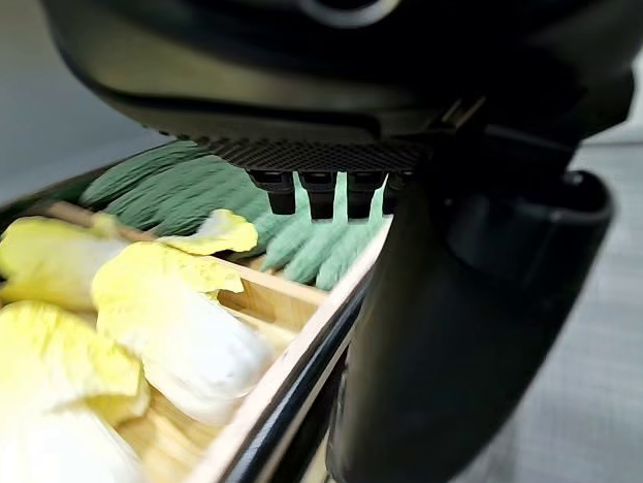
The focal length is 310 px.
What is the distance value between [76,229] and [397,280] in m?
0.43

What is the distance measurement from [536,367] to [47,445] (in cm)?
23.2

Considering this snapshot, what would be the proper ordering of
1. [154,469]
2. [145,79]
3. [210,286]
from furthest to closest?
1. [210,286]
2. [154,469]
3. [145,79]

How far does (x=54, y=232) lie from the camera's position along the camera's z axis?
0.36 meters

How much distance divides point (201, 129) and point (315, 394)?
21.2 centimetres

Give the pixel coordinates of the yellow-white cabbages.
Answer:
(180,331)

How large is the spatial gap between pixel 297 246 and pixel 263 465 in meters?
0.24

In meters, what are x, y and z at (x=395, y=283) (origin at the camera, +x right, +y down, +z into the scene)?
(0.015, 0.008, 0.061)

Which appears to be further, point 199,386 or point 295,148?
point 199,386

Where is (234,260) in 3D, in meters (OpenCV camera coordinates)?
(-0.102, 0.023, 0.379)

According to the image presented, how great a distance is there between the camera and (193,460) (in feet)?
0.61

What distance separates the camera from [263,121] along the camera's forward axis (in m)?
0.06

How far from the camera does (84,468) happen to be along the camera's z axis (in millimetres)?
162

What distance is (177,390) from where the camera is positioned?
201mm

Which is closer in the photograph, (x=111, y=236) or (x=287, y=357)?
(x=287, y=357)

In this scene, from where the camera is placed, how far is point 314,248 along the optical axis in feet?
1.16

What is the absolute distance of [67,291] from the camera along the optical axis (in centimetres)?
33.6

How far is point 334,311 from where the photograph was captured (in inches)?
10.03
